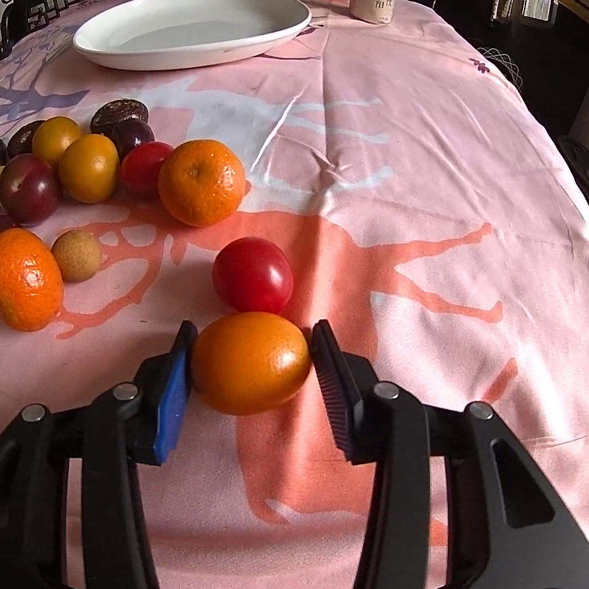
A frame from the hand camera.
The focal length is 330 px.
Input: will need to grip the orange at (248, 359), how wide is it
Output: 4.0 cm or so.
